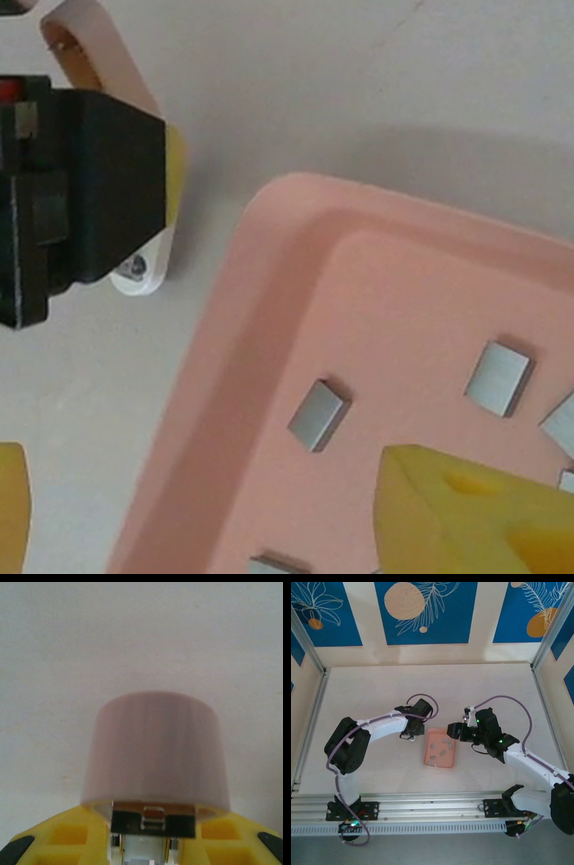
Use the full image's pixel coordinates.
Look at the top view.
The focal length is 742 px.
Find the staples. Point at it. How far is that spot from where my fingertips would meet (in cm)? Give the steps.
Where the fingertips would meet: pixel (202, 479), depth ≈ 9.4 cm
Staples: pixel (499, 377), depth ≈ 20.4 cm
Ahead = object depth − fingertip depth = 20.4 − 9.4 = 11.0 cm
Right of the fingertips ≈ 8.4 cm
Down from the fingertips ≈ 1.1 cm
Total distance = √(ahead² + right² + down²) = √(11.0² + 8.4² + 1.1²) = 13.9 cm
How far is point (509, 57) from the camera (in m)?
0.23
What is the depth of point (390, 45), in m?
0.26
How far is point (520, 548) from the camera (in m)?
0.07
